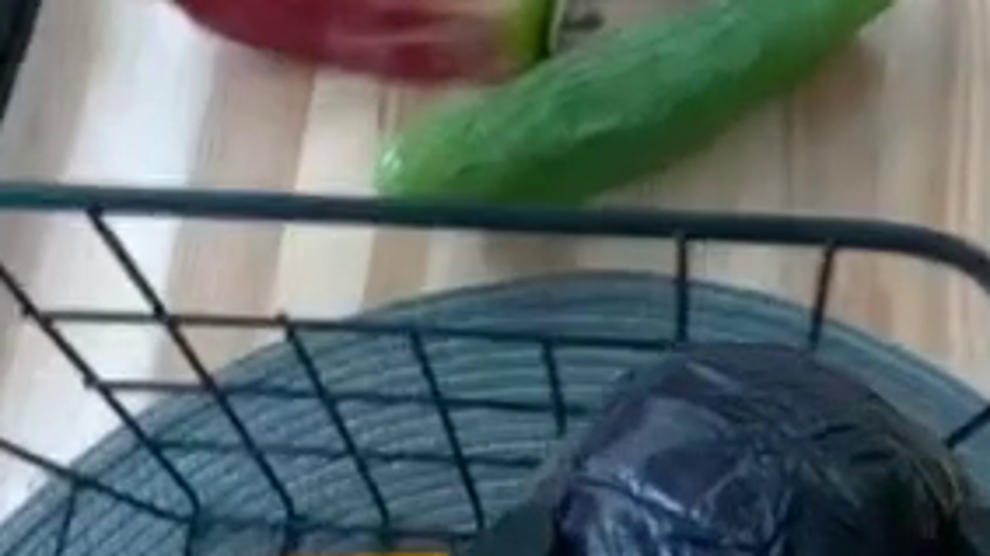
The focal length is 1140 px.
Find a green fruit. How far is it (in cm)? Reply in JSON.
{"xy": [638, 96], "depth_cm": 30.8}
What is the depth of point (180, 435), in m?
0.307
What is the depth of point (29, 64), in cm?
35.9
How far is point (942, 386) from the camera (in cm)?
30.6
